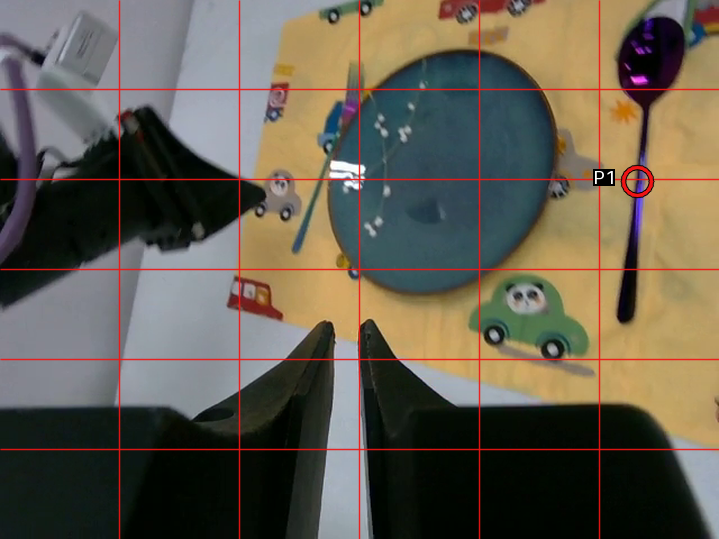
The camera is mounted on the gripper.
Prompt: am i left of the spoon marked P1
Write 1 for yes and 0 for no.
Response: 1

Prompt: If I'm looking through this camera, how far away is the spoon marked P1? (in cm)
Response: 30 cm

